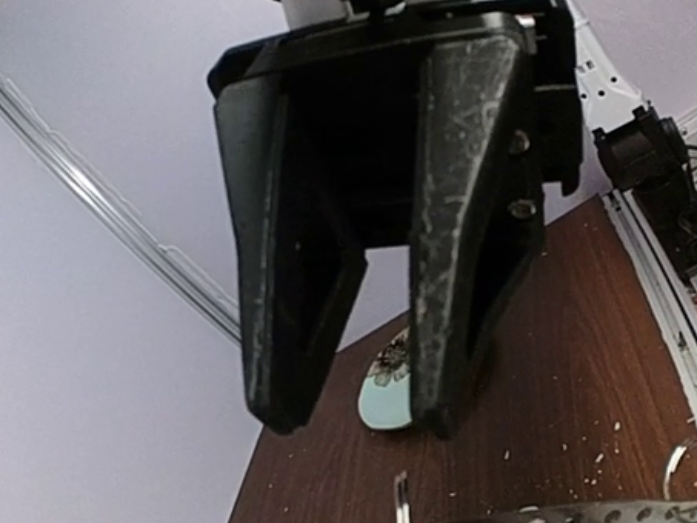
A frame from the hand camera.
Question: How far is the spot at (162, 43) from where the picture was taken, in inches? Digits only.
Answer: 29

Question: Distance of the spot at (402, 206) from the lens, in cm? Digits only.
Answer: 15

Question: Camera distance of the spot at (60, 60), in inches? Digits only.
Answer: 31

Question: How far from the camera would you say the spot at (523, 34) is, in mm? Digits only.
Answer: 103

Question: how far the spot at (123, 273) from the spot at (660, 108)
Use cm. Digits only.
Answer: 94

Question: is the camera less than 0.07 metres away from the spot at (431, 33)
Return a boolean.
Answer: False

